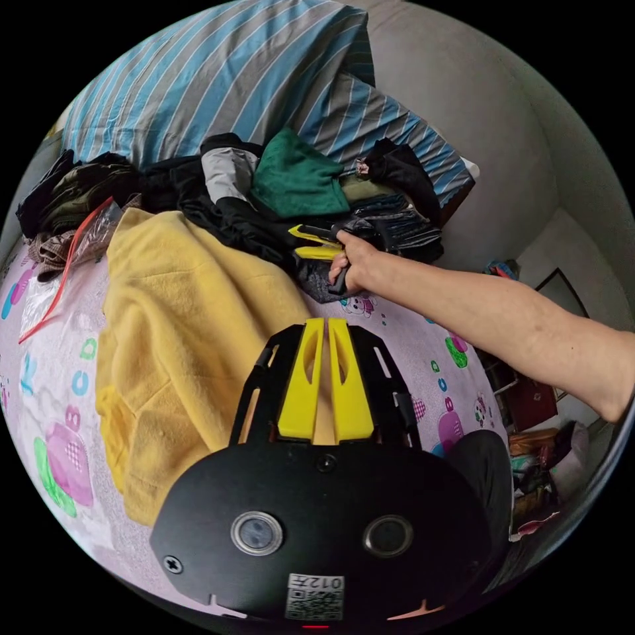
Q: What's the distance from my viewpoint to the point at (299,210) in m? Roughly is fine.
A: The point at (299,210) sits about 0.42 meters away.
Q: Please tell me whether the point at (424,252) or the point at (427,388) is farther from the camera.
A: The point at (424,252) is deeper.
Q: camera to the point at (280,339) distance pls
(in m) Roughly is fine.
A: 0.10 meters.
